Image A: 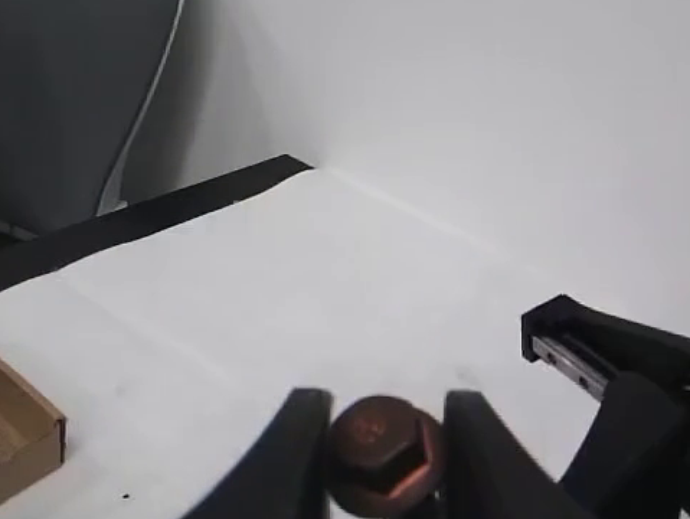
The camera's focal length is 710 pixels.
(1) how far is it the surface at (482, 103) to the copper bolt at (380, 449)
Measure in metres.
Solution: 0.705 m
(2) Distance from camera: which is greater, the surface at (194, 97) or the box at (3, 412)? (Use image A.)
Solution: The surface at (194, 97)
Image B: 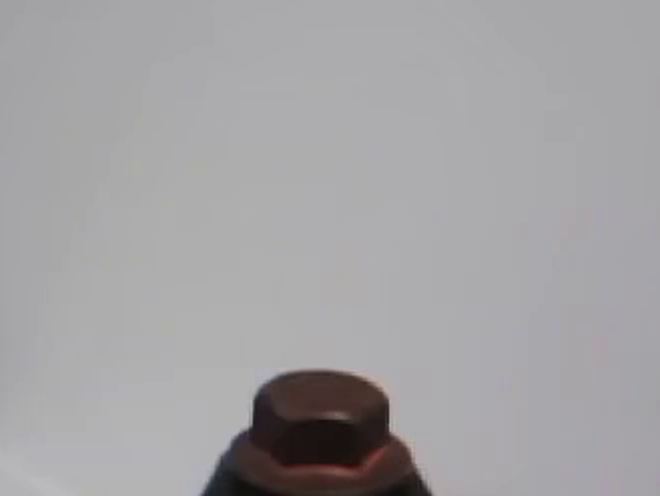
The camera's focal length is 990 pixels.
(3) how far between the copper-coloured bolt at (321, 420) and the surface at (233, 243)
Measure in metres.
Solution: 0.636 m
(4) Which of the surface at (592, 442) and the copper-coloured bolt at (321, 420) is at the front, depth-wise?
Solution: The copper-coloured bolt at (321, 420)
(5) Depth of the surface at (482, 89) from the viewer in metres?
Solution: 0.649 m
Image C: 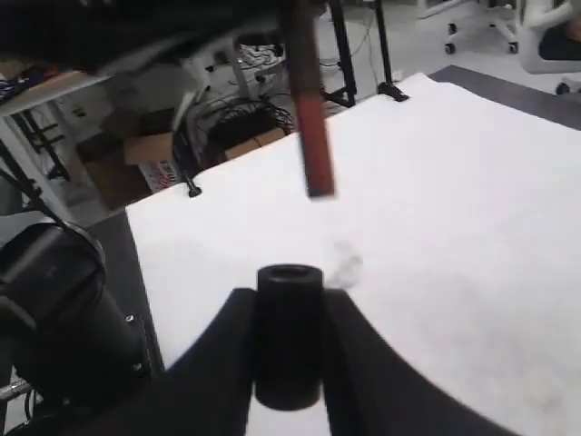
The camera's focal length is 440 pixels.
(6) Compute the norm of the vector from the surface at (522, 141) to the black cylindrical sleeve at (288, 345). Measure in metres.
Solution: 0.618 m
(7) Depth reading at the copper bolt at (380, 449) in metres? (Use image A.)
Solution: 0.106 m
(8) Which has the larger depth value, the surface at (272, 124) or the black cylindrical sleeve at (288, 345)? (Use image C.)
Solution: The surface at (272, 124)
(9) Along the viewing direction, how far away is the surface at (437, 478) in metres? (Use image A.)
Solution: 0.107 m
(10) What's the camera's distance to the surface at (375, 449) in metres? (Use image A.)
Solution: 0.106 m
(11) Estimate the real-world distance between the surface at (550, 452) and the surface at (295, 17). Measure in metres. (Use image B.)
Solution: 0.343 m
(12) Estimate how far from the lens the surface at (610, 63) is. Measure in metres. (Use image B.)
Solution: 0.615 m
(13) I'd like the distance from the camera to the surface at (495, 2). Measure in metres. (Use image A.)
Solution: 0.718 m
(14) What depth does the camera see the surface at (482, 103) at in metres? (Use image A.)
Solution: 0.766 m
